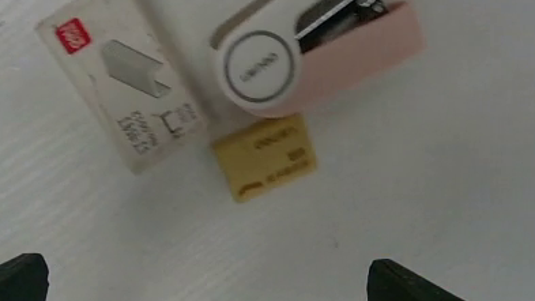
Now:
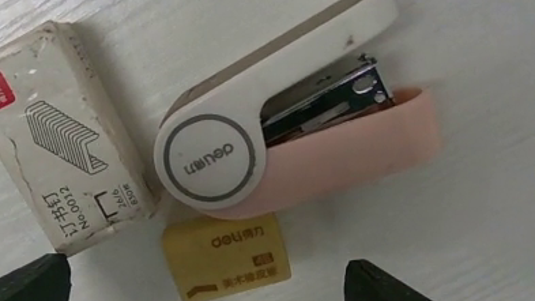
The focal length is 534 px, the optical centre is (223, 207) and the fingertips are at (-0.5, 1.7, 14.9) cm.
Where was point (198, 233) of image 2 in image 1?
[244, 139]
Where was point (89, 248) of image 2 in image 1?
[158, 162]
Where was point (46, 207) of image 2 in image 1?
[121, 131]
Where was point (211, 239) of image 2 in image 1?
[255, 142]
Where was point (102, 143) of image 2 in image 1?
[165, 70]
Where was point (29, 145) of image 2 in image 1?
[105, 78]
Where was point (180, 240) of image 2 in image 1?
[230, 147]
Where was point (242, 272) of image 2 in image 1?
[281, 167]
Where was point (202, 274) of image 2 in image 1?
[249, 174]
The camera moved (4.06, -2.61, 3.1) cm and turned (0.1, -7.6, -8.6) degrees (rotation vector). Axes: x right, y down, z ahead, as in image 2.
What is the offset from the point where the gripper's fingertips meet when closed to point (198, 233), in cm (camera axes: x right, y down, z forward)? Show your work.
Match in image 1: (244, 139)
Lens distortion: small
Without the rotation = (244, 139) rotated by (-0.1, 7.6, 8.6) degrees = (326, 148)
Disparity in x = 326 - 198 = 128 px
Pixels from centre = 326 - 223 = 103 px
Depth = (focal length * move right - pixels from centre * move ahead) / disparity = (534 * 4.06 - 103 * 3.1) / 128 = (2168.04 - 319.3) / 128 = 1848.74 / 128 = 14.4 cm
Right of the camera = (x - centre x) * depth / focal length = (198 - 223) * 14.4 / 534 = -0.7 cm
Down from the camera = (y - centre y) * depth / focal length = (233 - 207) * 14.4 / 534 = 0.7 cm
From the fingertips = (right, down, depth) - fingertips = (-0.7, 0.7, 14.4) - (-0.5, 1.7, 14.9) = (-0.2, -1.0, -0.5) cm
Between the fingers? yes
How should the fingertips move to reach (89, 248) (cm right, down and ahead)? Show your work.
Match in image 1: (158, 162)
Lens distortion: small
Without the rotation = (158, 162) rotated by (-0.1, 7.6, 8.6) degrees = (236, 159)
Disparity in x = 236 - 89 = 147 px
Pixels from centre = 236 - 223 = 13 px
Depth = (focal length * move right - pixels from centre * move ahead) / disparity = (534 * 4.06 - 13 * 3.1) / 147 = (2168.04 - 40.3) / 147 = 2127.74 / 147 = 14.5 cm
Right of the camera = (x - centre x) * depth / focal length = (89 - 223) * 14.5 / 534 = -3.6 cm
Down from the camera = (y - centre y) * depth / focal length = (248 - 207) * 14.5 / 534 = 1.1 cm
From the fingertips = (right, down, depth) - fingertips = (-3.6, 1.1, 14.5) - (-0.5, 1.7, 14.9) = (-3.1, -0.6, -0.4) cm
Between the fingers? maybe
